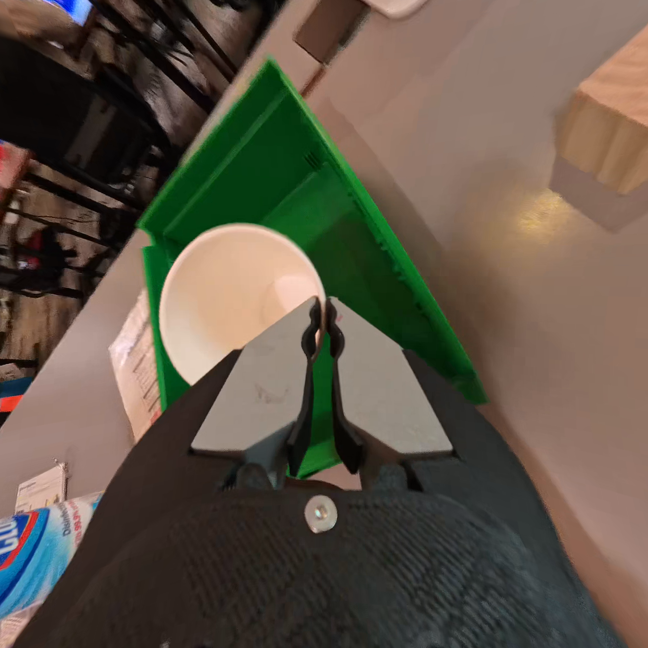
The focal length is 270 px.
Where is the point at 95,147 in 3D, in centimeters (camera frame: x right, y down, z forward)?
(-125.1, -96.6, 148.9)

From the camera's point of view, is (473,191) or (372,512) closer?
(372,512)

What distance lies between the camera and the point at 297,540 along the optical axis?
0.047 metres

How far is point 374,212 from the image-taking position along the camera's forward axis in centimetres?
14.6

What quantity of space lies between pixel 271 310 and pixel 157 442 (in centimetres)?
10.8

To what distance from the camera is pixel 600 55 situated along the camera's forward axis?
186mm

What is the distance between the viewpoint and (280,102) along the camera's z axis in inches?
9.45

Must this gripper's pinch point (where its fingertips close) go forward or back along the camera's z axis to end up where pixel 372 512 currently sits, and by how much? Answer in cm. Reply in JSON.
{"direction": "back", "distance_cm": 10.3}

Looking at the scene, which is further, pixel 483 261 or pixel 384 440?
pixel 483 261

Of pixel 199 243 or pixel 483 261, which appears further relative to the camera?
pixel 483 261

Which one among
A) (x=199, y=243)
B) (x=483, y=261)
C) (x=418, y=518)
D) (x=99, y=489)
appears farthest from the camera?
(x=99, y=489)

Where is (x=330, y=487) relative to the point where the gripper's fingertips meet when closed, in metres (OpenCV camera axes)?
(0.006, 0.156, 0.083)

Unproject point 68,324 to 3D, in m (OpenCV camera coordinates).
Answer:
(-2.718, 0.002, 2.891)

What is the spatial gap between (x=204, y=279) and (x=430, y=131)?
0.780ft

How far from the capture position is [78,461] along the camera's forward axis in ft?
1.666

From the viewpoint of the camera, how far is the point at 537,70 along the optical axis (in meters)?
0.206

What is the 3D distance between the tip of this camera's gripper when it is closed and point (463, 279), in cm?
12.4

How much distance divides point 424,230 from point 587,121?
107 mm

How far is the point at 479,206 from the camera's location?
0.212 metres

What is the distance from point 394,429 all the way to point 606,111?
0.664 feet

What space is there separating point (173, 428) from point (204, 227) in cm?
30.6

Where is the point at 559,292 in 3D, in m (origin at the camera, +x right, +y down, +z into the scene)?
(0.154, -0.020, 0.178)

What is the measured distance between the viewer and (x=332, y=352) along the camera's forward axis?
11.0cm

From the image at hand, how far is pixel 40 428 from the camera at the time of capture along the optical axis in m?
0.644

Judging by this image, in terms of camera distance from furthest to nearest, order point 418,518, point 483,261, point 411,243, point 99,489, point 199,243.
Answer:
point 99,489 > point 411,243 > point 483,261 > point 199,243 > point 418,518

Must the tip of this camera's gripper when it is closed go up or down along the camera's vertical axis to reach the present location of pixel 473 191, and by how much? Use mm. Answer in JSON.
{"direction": "up", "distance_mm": 91}

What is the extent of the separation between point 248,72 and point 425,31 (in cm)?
28.6
